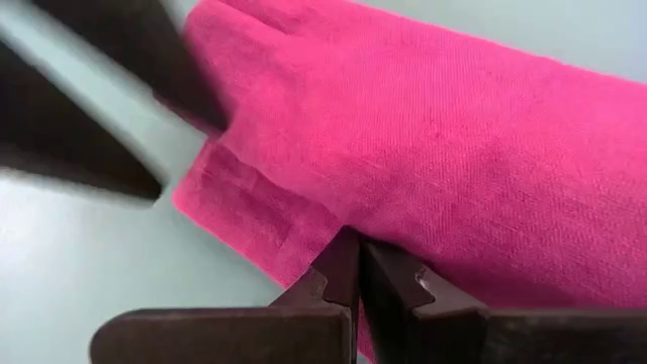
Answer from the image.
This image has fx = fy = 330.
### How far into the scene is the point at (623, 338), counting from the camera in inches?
1.4in or so.

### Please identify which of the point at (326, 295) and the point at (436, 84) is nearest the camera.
The point at (326, 295) is nearer the lens.

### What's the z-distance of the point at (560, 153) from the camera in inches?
Around 3.0in.

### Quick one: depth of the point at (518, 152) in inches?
About 3.1in.

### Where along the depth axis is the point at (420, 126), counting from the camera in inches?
That's 3.5in.

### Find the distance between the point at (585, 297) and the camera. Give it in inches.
It's about 2.8in away.

